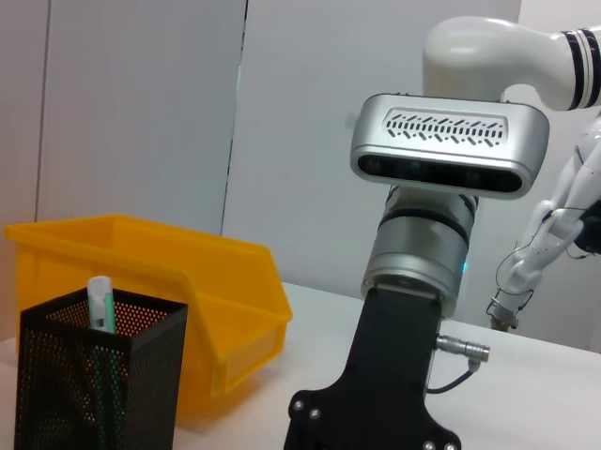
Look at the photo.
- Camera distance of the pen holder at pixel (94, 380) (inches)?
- 12.5 inches
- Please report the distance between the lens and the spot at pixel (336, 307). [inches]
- 31.4 inches
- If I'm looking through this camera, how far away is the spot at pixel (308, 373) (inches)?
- 22.2 inches
